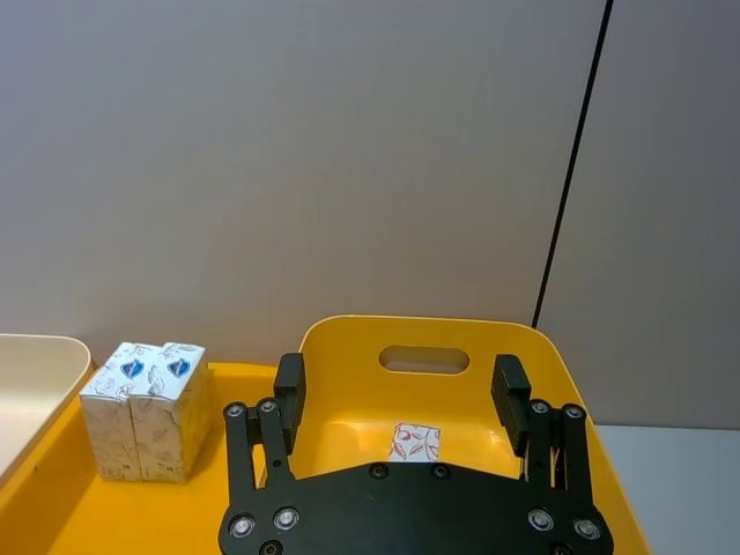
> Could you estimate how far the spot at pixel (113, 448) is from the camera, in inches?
Depth: 13.8in.
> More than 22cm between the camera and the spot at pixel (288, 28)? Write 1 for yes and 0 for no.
1
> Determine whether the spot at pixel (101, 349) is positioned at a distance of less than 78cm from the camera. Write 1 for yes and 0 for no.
1
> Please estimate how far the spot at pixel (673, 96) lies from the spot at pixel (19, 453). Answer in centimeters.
49.8cm or so.
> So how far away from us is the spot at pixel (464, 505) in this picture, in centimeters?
Roughly 11.1cm.
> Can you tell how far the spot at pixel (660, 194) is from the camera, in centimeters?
The camera is 32.4cm from the spot at pixel (660, 194).
